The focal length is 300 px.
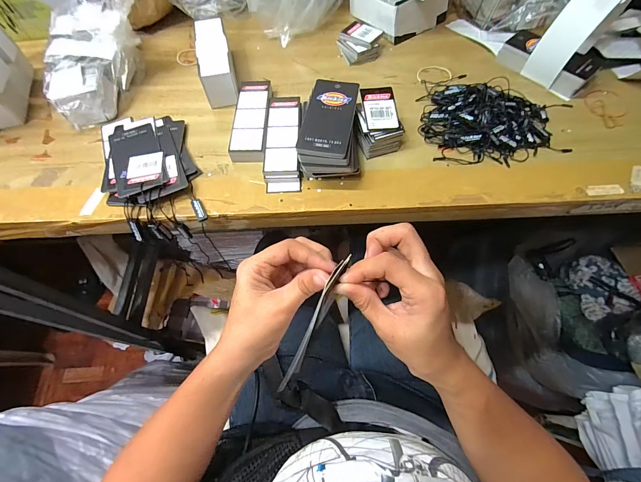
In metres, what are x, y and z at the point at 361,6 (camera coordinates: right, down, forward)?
(0.062, -0.355, 0.459)

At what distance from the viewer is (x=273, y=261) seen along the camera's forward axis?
226mm

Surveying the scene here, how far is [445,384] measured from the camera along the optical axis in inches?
8.85

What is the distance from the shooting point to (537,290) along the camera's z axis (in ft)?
2.392

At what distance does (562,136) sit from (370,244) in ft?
0.995

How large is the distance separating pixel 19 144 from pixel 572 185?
628 millimetres

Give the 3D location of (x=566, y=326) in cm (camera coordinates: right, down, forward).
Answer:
(58.0, 20.1, 71.6)

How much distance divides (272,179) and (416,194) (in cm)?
15.4

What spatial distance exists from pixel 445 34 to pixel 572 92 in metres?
0.194

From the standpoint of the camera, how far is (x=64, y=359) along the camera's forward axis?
1.090 meters

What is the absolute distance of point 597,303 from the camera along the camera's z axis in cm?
73.3

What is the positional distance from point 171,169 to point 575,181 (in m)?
0.429

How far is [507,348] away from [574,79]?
667 millimetres

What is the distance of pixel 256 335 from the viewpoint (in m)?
0.213

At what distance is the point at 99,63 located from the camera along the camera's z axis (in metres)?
0.369

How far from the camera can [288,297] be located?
0.220 metres

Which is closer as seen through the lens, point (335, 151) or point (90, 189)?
point (335, 151)

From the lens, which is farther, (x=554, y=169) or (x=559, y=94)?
(x=559, y=94)

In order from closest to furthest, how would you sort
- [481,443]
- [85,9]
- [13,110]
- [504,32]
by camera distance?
[481,443] → [13,110] → [85,9] → [504,32]

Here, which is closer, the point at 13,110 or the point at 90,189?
the point at 90,189

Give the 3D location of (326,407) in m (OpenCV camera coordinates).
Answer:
(0.006, 0.184, 0.335)

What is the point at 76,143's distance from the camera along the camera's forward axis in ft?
1.188

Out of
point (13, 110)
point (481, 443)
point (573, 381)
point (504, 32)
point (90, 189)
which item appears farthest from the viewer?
point (573, 381)
